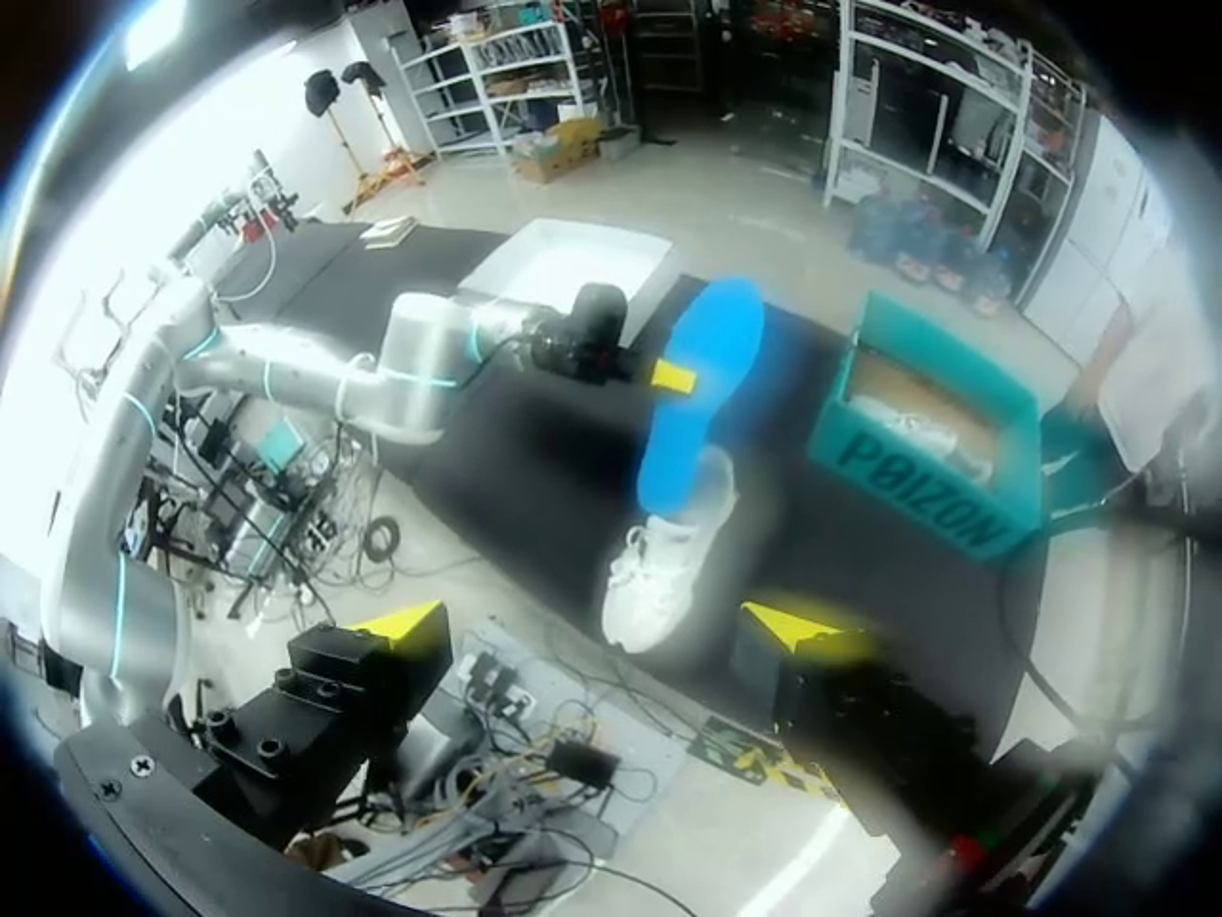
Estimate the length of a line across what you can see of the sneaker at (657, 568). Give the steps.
Real size ≈ 27.8 cm
Opposite edges: (623, 648), (711, 447)
Size in the image = √((711 − 623)² + (648 − 447)²) = 219 px
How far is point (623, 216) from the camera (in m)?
2.29
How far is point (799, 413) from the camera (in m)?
0.62
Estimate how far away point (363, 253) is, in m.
1.19
